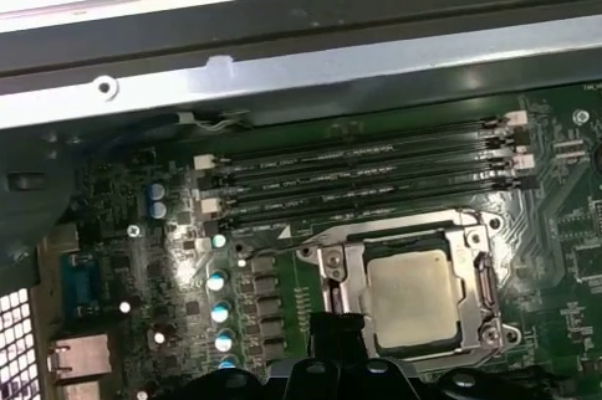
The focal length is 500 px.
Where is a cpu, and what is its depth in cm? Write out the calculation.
Position in the image: (412, 300)
Opposite edges: (408, 253), (421, 344)
Size in the image = sqrt((421 - 408)^2 + (344 - 253)^2) = 92 px
Real size ≈ 4.3 cm
Depth = focal length * real size / size in the image = 500 * 4.3 / 92 = 23.4 cm
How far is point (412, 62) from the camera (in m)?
0.10
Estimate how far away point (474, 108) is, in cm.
24.5
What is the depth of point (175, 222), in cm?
24.2
